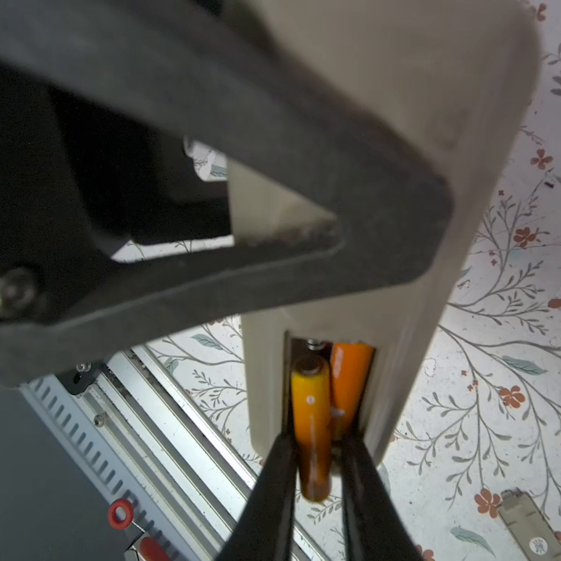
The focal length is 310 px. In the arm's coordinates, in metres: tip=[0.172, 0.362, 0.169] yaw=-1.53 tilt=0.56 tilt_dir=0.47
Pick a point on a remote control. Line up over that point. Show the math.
Remote control: at (480, 97)
Where the gripper would land: (315, 452)
Offset right in the picture ≈ 0.036 m
Offset up in the picture ≈ 0.072 m
Picture right, in the arm's axes = (cos(yaw), sin(yaw)) = (cos(-1.53), sin(-1.53)) = (0.041, -0.999)
Picture up, in the arm's axes = (-sin(yaw), cos(yaw)) = (0.999, 0.041)
Move = offset right × picture right + offset up × picture up = 0.036 × (0.041, -0.999) + 0.072 × (0.999, 0.041) = (0.073, -0.033) m
Target = tip + move = (0.172, 0.362) + (0.073, -0.033) = (0.245, 0.329) m
Length of the move = √(0.073² + (-0.033)²) = 0.080 m
Lined up already (within 0.02 m)? 0.080 ≥ 0.02, so no
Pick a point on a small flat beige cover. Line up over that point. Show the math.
Small flat beige cover: at (527, 527)
Where the gripper would land: (315, 452)
Offset right in the picture ≈ 0.110 m
Offset up in the picture ≈ -0.111 m
Picture right, in the arm's axes = (cos(yaw), sin(yaw)) = (cos(-1.53), sin(-1.53)) = (0.041, -0.999)
Picture up, in the arm's axes = (-sin(yaw), cos(yaw)) = (0.999, 0.041)
Move = offset right × picture right + offset up × picture up = 0.110 × (0.041, -0.999) + (-0.111) × (0.999, 0.041) = (-0.106, -0.114) m
Target = tip + move = (0.172, 0.362) + (-0.106, -0.114) = (0.066, 0.248) m
Length of the move = √((-0.106)² + (-0.114)²) = 0.156 m
Lined up already (within 0.02 m)? 0.156 ≥ 0.02, so no
